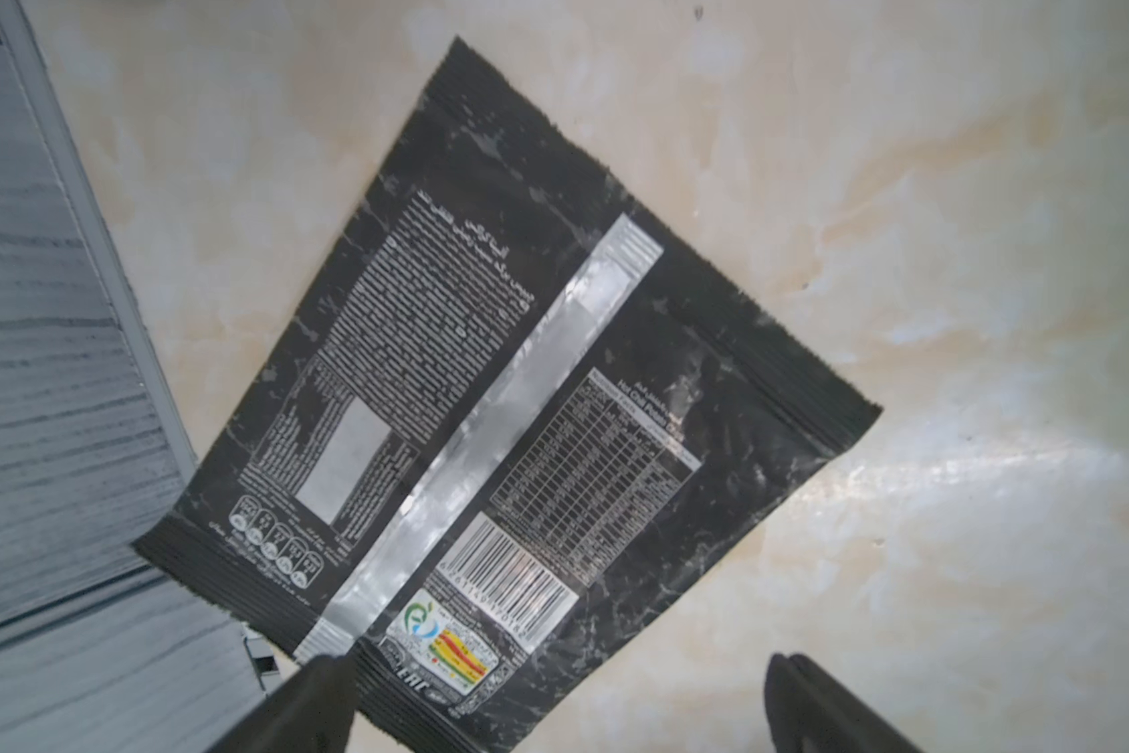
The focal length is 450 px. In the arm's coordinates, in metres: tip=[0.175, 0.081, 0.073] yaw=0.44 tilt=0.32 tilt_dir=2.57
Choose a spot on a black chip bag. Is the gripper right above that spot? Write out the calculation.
Black chip bag: at (514, 404)
Where the gripper would land: (574, 532)
Offset right in the picture ≈ -0.019 m
Offset up in the picture ≈ 0.041 m
Picture right, in the arm's axes = (cos(yaw), sin(yaw)) = (cos(0.44), sin(0.44)) = (0.905, 0.426)
Picture up, in the arm's axes = (-sin(yaw), cos(yaw)) = (-0.426, 0.905)
Move = offset right * picture right + offset up * picture up = -0.019 * (0.905, 0.426) + 0.041 * (-0.426, 0.905) = (-0.035, 0.029) m
New position = tip + move = (0.175, 0.081) + (-0.035, 0.029) = (0.140, 0.110) m
Distance to move = sqrt((-0.035)^2 + 0.029^2) = 0.045 m
Lined up (within 0.02 m)? 0.045 >= 0.02, so no
